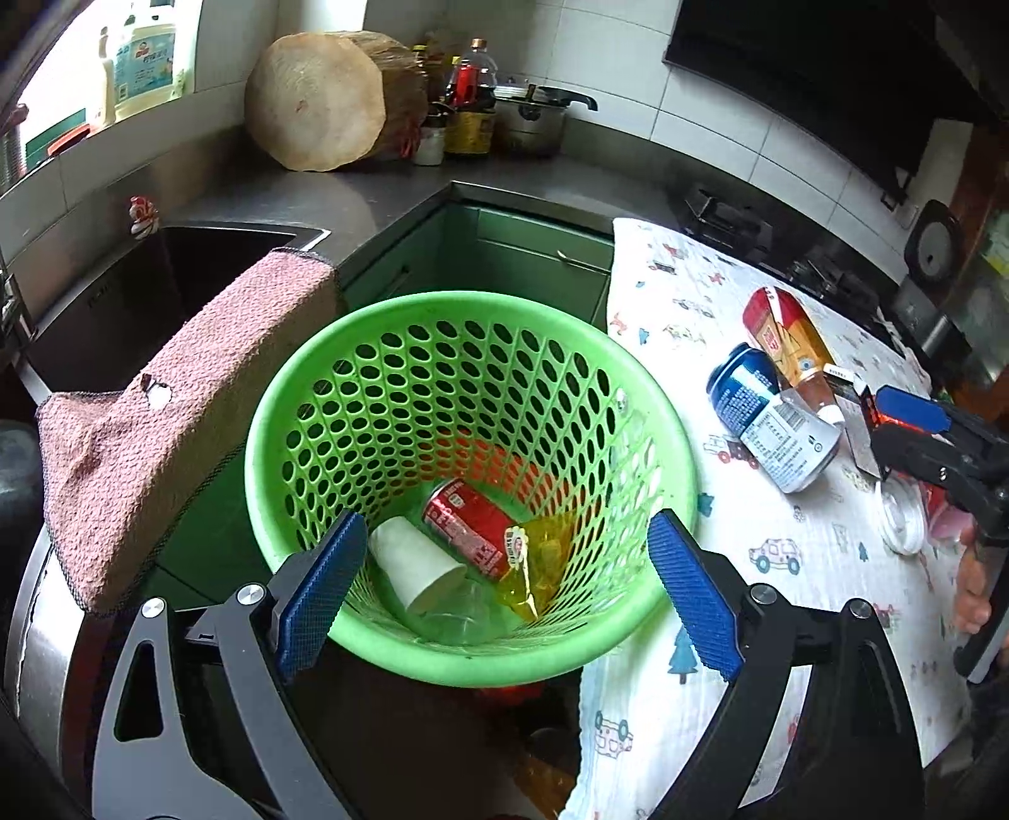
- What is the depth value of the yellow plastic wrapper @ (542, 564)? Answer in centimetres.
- It's roughly 33.2 centimetres from the lens.
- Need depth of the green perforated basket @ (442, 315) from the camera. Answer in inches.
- 11.8 inches, roughly.
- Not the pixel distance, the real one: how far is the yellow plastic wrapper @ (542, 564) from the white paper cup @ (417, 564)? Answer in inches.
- Looks like 4.5 inches.
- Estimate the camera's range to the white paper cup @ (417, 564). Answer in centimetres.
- The depth is 32.8 centimetres.
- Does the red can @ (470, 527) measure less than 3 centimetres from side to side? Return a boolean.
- false
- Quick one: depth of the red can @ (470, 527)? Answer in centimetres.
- It's roughly 36.4 centimetres from the lens.
